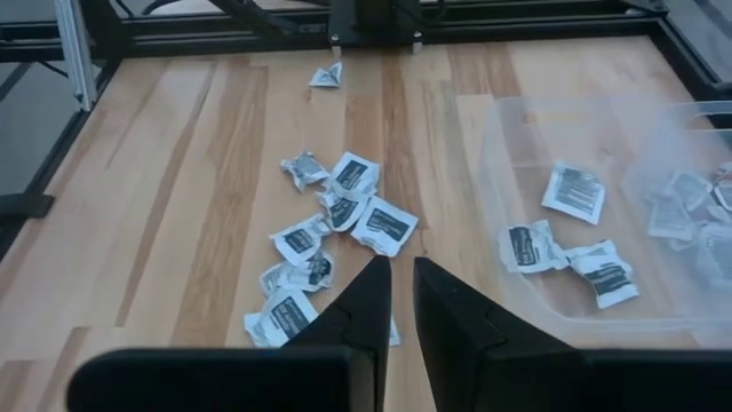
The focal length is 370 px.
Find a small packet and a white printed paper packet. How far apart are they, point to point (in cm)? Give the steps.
Small packet: at (299, 240), depth ≈ 33.6 cm
White printed paper packet: at (532, 253), depth ≈ 32.0 cm
Offset across the image ≈ 20.5 cm
Depth offset = 33.6 - 32.0 = 1.6 cm
Total distance = sqrt(offset across the image^2 + depth offset^2) = sqrt(20.5^2 + 1.6^2) = 20.6 cm
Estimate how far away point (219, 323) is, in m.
0.307
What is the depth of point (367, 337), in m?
0.062
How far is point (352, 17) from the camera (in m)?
0.499
